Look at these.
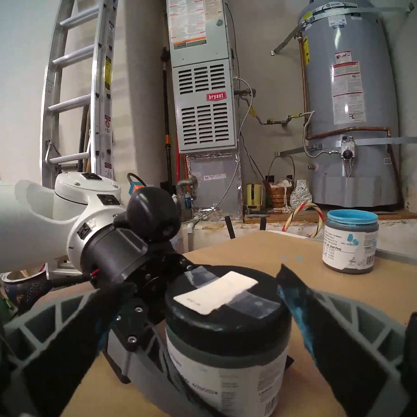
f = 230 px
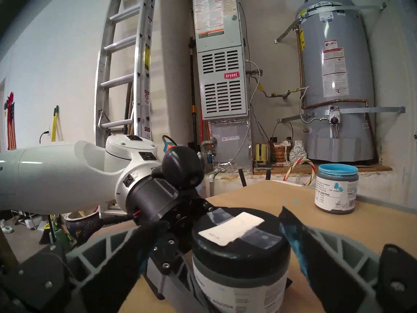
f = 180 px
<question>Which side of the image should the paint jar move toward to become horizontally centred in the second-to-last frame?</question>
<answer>left</answer>
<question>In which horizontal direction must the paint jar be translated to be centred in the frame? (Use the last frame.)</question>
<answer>left</answer>
